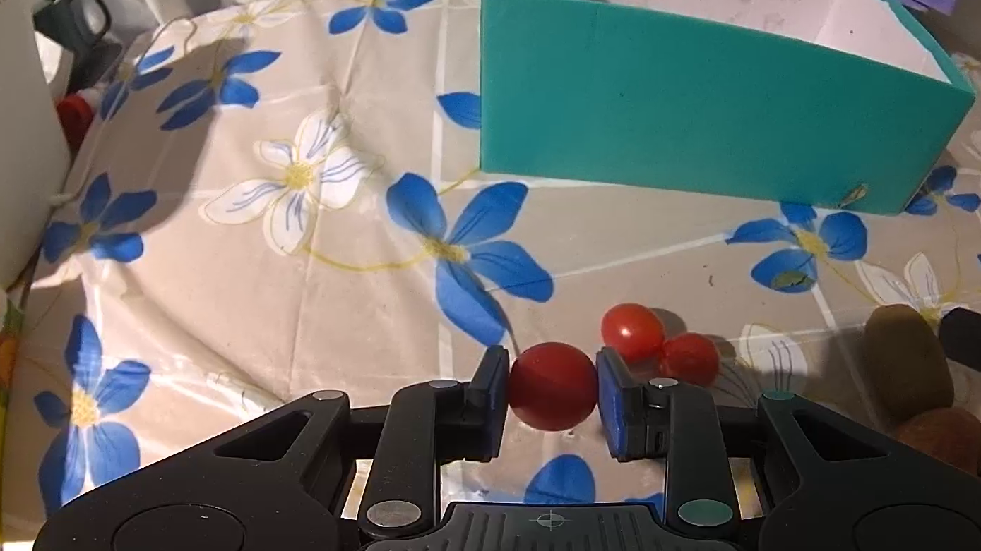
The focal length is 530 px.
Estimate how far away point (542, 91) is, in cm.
25.2
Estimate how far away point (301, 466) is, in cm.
6.8
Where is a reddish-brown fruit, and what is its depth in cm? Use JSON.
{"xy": [946, 444], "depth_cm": 15.4}
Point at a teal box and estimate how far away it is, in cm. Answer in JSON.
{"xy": [702, 119], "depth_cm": 25.9}
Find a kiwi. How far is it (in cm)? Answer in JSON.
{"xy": [908, 367], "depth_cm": 19.9}
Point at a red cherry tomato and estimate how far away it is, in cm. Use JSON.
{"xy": [553, 394], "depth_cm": 13.0}
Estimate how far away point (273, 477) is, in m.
0.064
